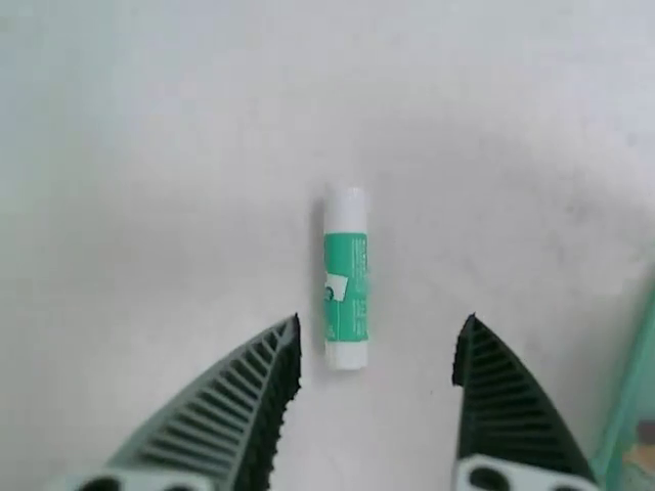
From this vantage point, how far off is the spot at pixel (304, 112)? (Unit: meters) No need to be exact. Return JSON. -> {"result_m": 0.23}
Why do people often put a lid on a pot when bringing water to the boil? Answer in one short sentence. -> A lid keeps the heat in, so the water boils faster.
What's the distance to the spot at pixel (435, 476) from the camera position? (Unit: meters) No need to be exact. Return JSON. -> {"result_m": 0.23}
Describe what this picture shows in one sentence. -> A small tube with a green label lies on a pale surface in front of two dark, ridged gripper fingers, with part of a greenish container at the right edge.
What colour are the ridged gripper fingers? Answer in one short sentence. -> The gripper fingers are black or dark grey.
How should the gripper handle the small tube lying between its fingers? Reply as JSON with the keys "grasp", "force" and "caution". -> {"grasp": "close the fingers across the narrow width, near the middle of the tube", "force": "gentle but firm", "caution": "avoid pulling on an end, as a cap could come off"}
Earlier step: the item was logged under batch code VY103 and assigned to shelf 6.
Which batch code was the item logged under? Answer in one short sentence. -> The item was logged under batch code VY103.
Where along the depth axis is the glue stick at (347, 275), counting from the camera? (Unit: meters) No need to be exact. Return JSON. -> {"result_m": 0.21}
